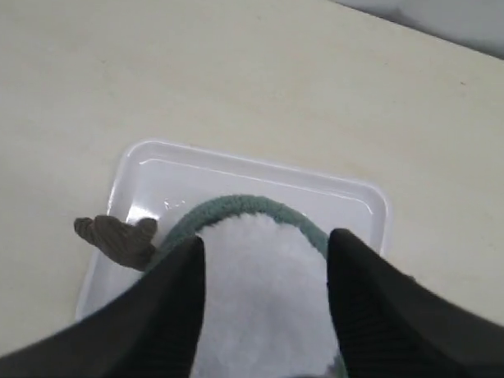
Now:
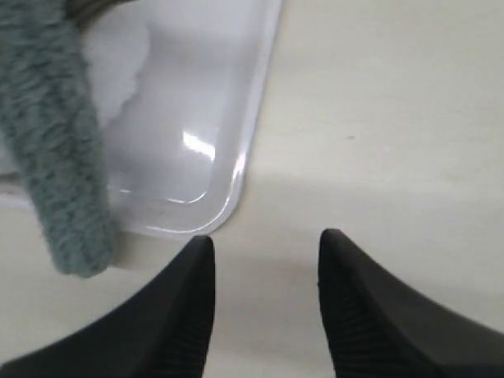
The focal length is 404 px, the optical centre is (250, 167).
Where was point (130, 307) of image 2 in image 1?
on the gripper
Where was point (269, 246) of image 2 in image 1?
out of view
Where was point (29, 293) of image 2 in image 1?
out of view
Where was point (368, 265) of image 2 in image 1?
on the gripper
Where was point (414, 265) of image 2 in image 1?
out of view
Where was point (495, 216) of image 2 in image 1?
out of view
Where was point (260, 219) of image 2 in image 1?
out of view
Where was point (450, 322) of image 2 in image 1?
on the gripper
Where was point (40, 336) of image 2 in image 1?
out of view
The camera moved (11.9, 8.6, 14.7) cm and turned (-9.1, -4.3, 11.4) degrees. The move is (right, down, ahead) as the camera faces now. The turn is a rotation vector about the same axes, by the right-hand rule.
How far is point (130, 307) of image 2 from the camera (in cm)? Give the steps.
Match in image 1: it moves with the camera, so can't triangulate
Depth ≈ 7.7 cm
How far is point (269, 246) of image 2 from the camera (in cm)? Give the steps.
Match in image 1: out of view, so can't triangulate
Depth ≈ 22.8 cm
